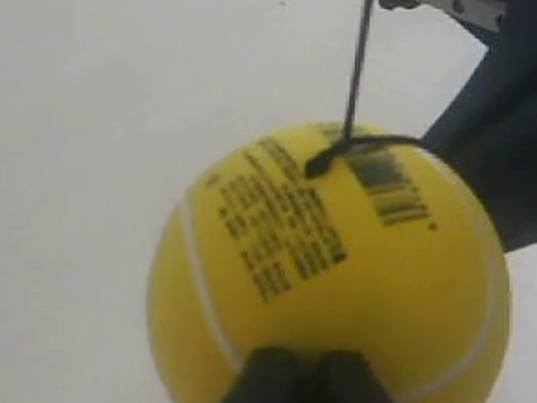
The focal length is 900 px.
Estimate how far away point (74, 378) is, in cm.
34.1
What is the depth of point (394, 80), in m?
0.540
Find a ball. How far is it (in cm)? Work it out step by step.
Pixel: (326, 291)
Edges: (150, 265), (509, 300)
Size in pixels = √((509 - 150)² + (300 - 265)²) = 361 px
Actual size ≈ 5.8 cm
Distance from the camera = focal length · actual size / size in pixels = 900 · 5.8 / 361 = 14.5 cm
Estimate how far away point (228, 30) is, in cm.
57.9
